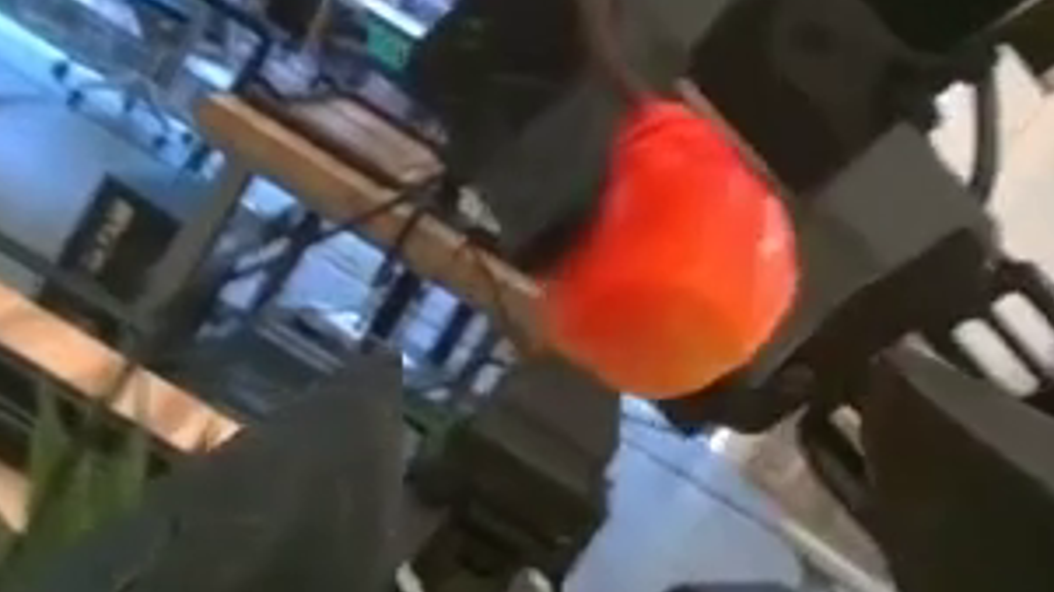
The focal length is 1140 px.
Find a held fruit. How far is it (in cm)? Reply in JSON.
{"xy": [656, 246], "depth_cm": 12.0}
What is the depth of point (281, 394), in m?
2.470
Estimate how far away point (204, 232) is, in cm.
179.9
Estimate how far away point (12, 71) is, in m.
3.936
